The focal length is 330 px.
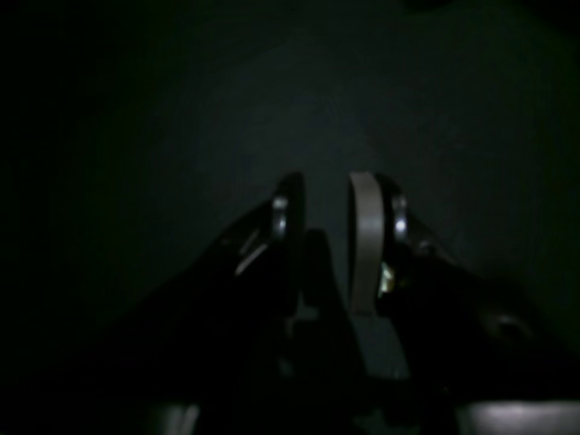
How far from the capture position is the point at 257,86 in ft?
0.804

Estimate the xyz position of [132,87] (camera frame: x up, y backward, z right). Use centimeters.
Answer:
(9.9, -26.9, -11.9)

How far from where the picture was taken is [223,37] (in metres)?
0.273

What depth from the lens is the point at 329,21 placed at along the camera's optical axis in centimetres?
25.7

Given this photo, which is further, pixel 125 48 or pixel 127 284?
pixel 125 48

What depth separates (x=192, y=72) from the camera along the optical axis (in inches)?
10.36

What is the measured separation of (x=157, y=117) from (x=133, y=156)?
0.112ft

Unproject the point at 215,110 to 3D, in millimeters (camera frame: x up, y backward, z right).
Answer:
(76, -243, -52)

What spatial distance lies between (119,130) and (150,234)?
0.296ft

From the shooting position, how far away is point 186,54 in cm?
27.2

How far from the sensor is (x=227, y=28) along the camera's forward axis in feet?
0.905

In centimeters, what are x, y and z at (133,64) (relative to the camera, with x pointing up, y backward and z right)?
(12.1, -27.9, -12.2)

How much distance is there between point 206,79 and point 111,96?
75 mm

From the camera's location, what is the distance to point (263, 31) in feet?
0.876

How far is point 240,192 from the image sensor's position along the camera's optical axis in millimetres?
213

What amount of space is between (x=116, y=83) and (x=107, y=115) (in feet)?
0.101

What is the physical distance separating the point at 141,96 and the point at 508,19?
0.921 ft

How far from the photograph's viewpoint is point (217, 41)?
0.891ft
